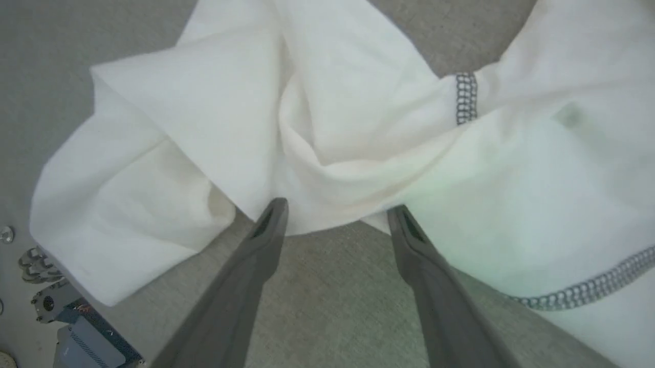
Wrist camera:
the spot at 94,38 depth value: 12.4 centimeters.
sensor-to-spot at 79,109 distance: 12.5 centimeters.
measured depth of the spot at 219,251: 12.4 centimeters.
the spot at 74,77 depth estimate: 12.5 centimeters.
